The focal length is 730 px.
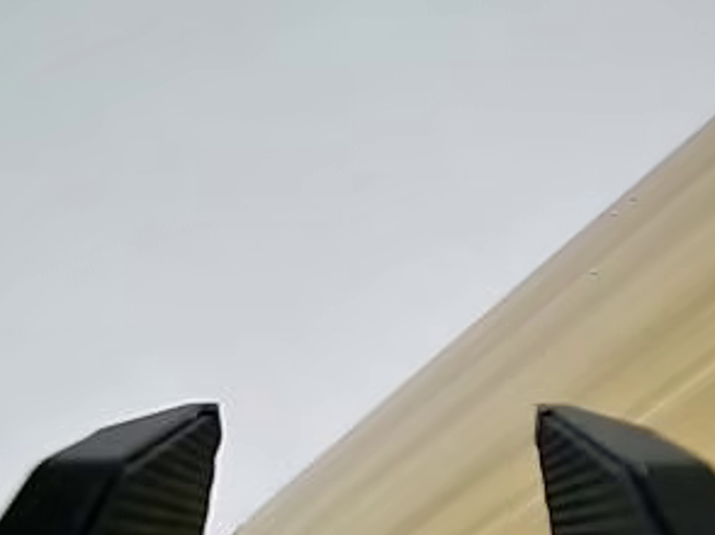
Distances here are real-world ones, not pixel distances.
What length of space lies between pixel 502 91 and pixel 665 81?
0.413ft

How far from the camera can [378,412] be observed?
65.7 cm

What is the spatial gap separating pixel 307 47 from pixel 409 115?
0.323ft

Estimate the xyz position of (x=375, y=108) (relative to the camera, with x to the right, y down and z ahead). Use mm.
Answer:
(15, -129, 618)

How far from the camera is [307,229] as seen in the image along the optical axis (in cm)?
64.2

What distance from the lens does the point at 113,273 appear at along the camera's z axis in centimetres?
65.4

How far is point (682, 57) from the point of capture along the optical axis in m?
0.589

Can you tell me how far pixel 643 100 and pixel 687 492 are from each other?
58.4 cm

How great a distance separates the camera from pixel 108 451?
0.245 feet

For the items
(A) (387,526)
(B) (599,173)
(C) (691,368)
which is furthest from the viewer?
(B) (599,173)

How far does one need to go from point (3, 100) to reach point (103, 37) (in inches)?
4.01

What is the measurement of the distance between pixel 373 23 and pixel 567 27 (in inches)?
5.97

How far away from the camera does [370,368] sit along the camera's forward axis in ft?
2.167

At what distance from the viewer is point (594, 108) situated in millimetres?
602

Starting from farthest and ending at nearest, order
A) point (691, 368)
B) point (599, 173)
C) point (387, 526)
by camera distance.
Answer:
1. point (599, 173)
2. point (387, 526)
3. point (691, 368)

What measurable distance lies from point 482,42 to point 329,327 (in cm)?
26.7

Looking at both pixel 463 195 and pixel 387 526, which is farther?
pixel 463 195

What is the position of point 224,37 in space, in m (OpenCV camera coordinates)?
(-0.107, -0.185, 0.618)

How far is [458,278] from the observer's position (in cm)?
64.0

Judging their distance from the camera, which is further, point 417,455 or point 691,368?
point 417,455

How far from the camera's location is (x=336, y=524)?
531 millimetres

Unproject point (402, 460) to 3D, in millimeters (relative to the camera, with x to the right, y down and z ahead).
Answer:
(33, 144, 533)

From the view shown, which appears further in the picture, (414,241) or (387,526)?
(414,241)
